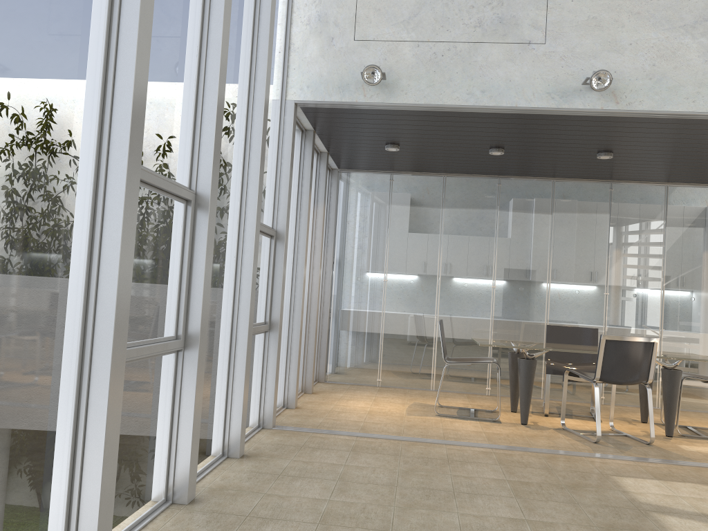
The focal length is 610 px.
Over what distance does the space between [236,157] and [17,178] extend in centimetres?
219

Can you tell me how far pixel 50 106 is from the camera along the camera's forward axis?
200 cm

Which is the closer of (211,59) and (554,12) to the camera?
(211,59)

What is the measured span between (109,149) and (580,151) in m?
5.01

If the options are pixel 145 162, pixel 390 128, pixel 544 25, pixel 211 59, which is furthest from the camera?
pixel 390 128

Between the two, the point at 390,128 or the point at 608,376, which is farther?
the point at 390,128

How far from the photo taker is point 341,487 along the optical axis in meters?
3.57

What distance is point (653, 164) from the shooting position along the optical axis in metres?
6.50

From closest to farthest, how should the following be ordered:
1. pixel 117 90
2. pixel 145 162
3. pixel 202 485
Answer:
pixel 117 90 → pixel 145 162 → pixel 202 485

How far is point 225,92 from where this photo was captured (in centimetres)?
335

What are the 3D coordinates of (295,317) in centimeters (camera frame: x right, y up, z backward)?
(-56, -50, -590)

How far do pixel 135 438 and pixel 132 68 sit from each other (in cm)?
159

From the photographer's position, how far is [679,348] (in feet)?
23.9

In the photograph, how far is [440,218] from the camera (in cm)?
767

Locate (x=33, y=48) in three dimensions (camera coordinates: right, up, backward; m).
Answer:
(-0.99, 0.67, -1.90)

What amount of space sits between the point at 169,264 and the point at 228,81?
1.34 m

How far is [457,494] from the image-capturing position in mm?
3594

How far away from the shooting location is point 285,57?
5.10 meters

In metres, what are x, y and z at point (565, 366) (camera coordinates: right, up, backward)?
(2.18, -1.03, -6.31)

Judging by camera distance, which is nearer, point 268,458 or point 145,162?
point 145,162

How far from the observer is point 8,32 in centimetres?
178

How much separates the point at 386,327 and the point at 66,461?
5591mm

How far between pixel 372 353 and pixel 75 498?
5529mm
